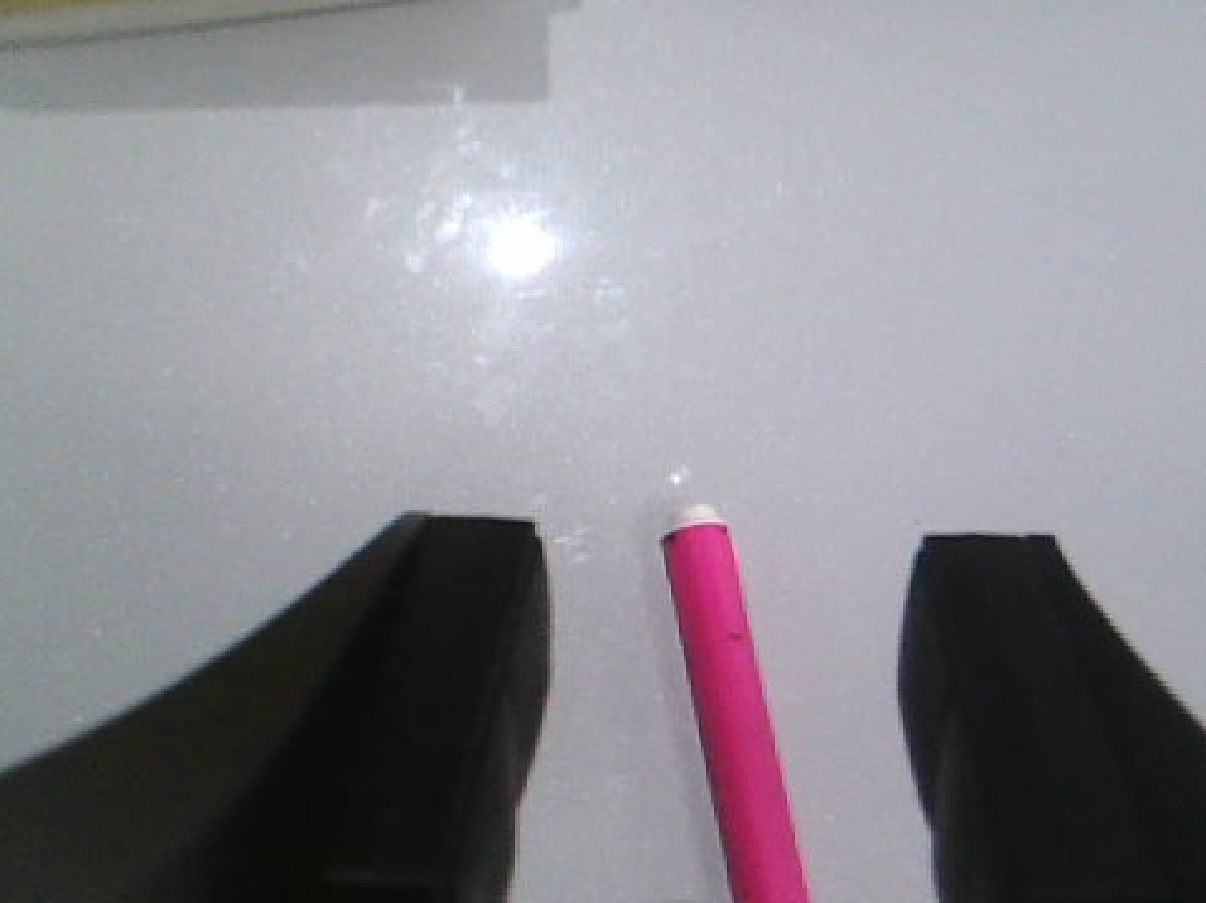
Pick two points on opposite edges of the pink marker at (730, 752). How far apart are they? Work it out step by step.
Physical size: about 1.5 cm
Edge pixels: (704, 758), (773, 743)
Apparent size = sqrt((773 - 704)^2 + (758 - 743)^2) = 71 px
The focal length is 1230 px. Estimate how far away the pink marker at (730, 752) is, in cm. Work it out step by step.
Depth = focal length * physical size / apparent size = 1230 * 1.5 / 71 = 26.0 cm
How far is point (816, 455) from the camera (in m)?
0.296
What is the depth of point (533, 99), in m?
0.335
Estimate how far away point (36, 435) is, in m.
0.301
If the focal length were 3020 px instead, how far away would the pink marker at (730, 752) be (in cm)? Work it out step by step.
Depth = focal length * physical size / apparent size = 3020 * 1.5 / 71 = 63.8 cm
